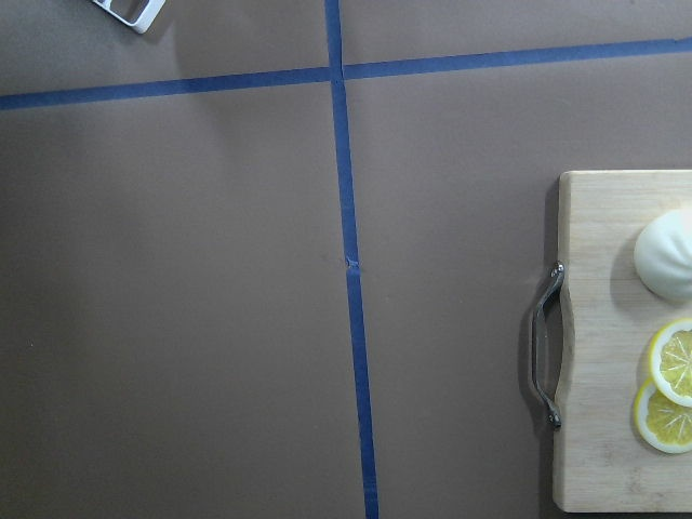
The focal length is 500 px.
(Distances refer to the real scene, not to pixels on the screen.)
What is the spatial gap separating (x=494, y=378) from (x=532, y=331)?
0.142ft

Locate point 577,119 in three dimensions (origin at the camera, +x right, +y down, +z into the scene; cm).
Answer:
(16.0, -9.9, 34.7)

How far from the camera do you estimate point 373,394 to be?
362 millimetres

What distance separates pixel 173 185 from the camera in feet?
1.16

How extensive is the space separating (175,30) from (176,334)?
213mm

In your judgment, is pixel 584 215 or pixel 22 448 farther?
pixel 22 448

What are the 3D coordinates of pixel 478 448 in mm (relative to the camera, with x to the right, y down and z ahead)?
(95, 134, 363)

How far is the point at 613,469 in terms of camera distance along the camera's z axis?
344 millimetres

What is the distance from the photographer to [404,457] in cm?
36.4

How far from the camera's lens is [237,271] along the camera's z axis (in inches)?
14.08

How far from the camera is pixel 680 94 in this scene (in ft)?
1.13

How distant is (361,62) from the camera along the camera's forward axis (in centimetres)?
34.7

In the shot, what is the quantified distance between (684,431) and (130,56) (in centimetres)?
45.8

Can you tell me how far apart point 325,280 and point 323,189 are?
0.210ft

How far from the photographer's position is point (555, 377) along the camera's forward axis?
357 mm

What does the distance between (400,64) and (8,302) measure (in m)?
0.33

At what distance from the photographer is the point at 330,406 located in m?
0.36

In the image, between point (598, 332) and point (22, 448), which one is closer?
point (598, 332)

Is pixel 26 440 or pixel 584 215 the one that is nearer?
pixel 584 215

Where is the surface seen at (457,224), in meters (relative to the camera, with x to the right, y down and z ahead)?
(0.078, -0.027, 0.353)

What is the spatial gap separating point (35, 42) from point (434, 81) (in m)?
0.28
